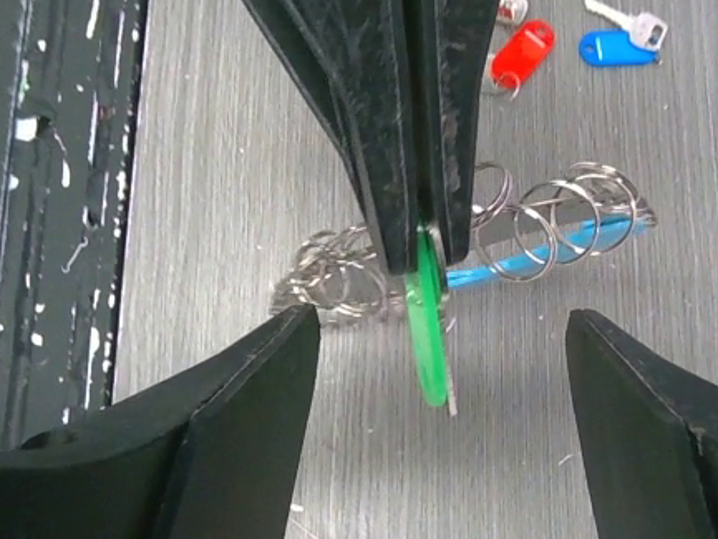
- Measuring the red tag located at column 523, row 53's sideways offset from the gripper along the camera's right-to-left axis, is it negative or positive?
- Negative
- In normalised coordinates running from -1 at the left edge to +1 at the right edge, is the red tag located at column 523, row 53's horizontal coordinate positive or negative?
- Positive
